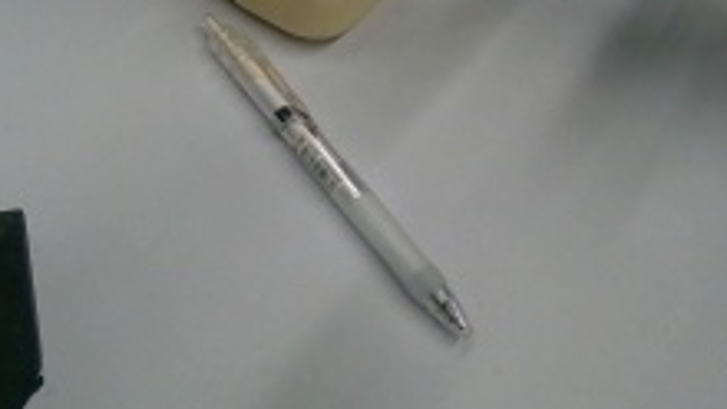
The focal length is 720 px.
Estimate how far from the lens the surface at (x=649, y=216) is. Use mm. 273 millimetres
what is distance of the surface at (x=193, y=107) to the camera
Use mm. 248 millimetres
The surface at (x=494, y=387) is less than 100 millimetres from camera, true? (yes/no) No
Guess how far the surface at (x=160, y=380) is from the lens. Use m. 0.191 metres
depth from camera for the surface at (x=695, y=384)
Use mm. 235 millimetres
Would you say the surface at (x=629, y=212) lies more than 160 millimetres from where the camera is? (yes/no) Yes
